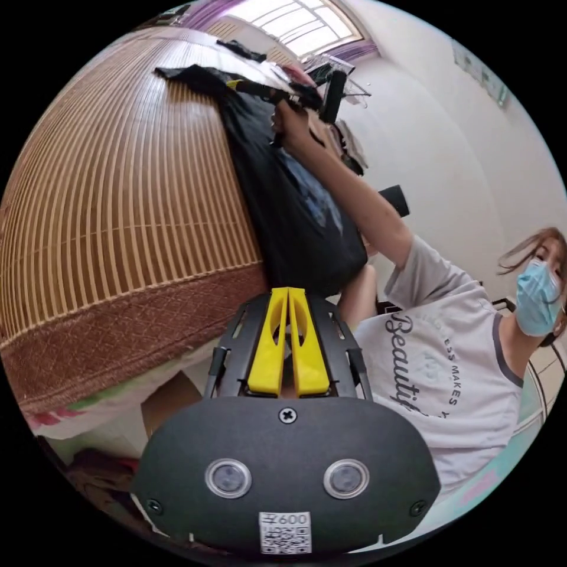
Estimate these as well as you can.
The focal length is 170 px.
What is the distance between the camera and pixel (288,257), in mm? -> About 340 millimetres.
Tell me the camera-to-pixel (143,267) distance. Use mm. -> About 138 millimetres.
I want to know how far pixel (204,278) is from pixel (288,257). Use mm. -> About 183 millimetres.
